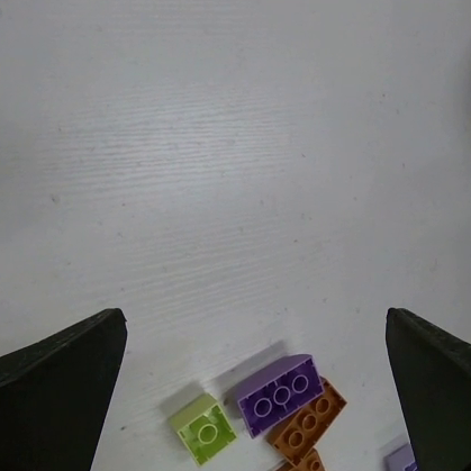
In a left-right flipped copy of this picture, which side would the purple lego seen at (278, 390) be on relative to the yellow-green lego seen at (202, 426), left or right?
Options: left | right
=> left
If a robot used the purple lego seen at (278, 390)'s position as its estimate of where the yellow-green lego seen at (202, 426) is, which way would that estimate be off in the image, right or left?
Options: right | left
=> right
